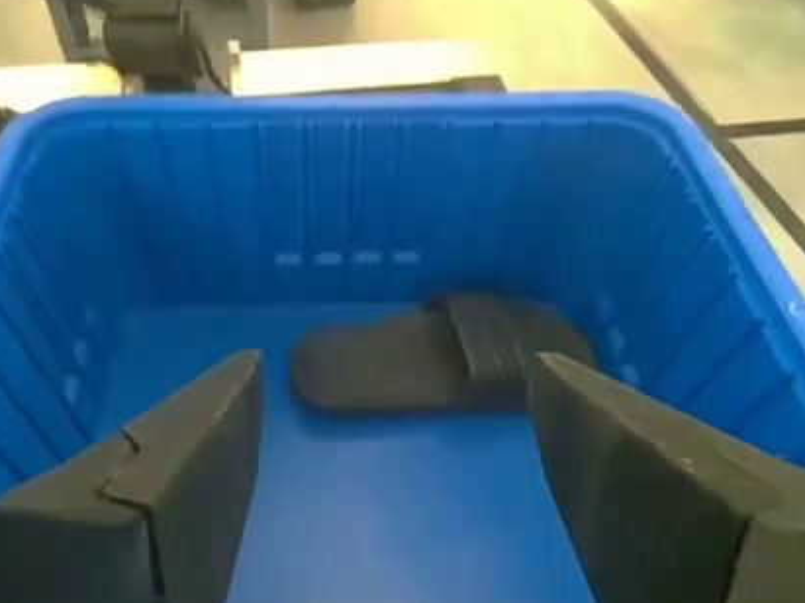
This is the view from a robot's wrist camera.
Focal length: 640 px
[request] How far am I from the bin at (190, 226), measured at the fingertips? Tell me briefly.
[reply] Something like 39.4 centimeters.
